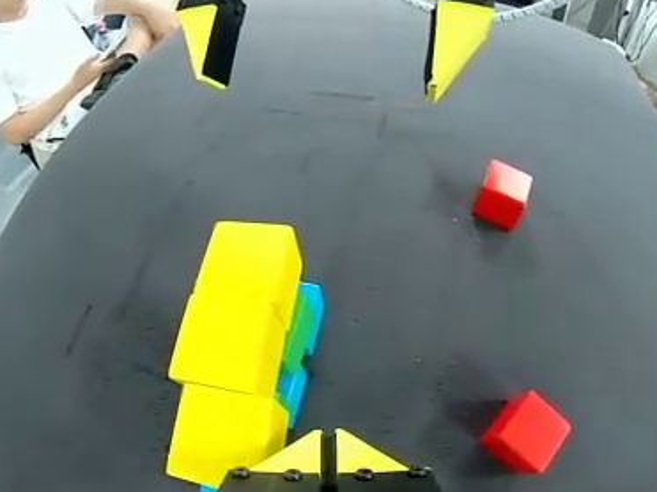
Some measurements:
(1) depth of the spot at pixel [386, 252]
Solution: around 9.0 in
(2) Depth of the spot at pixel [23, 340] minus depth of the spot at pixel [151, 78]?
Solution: around -6.8 in
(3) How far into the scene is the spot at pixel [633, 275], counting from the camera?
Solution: around 8.2 in
